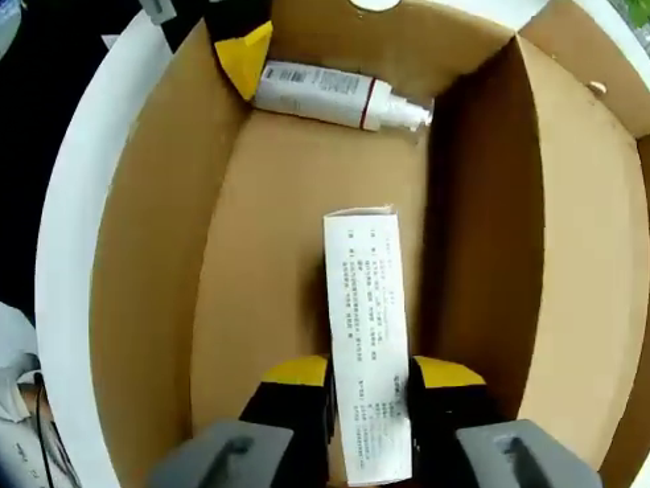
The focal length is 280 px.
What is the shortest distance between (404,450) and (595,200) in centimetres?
13.9

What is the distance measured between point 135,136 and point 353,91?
0.12 metres

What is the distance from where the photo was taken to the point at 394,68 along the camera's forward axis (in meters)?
0.14

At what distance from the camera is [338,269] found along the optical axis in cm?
10.1

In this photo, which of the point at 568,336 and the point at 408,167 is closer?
the point at 568,336

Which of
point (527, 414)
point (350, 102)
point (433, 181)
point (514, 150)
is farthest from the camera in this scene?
point (433, 181)

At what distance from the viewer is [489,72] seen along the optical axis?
4.39 inches

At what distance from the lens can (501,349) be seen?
0.09 meters

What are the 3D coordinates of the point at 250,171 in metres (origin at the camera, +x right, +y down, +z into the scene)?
(-0.049, -0.046, 0.172)

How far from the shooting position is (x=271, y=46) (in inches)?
5.41

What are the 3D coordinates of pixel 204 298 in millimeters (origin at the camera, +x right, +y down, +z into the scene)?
(-76, 34, 161)

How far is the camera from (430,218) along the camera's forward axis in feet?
0.54

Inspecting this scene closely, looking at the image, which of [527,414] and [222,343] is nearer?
[527,414]

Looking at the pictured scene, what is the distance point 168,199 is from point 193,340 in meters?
0.09

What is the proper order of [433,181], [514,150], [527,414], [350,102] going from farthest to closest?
[433,181] > [350,102] > [514,150] > [527,414]

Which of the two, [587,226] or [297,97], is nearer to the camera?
[587,226]

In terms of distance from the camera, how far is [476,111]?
0.13 metres

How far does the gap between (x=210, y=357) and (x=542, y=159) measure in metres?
0.20

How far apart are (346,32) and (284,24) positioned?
0.117 feet

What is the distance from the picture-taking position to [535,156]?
8.2 cm

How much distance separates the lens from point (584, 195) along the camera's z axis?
0.08 meters

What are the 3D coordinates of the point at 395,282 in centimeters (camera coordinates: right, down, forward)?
(2.6, 1.4, 9.8)

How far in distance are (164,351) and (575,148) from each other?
0.747ft
